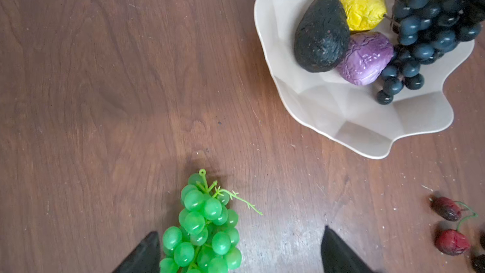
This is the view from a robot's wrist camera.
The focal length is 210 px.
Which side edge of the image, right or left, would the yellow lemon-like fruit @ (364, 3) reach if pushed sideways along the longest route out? Left
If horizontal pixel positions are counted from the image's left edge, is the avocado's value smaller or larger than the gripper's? Larger
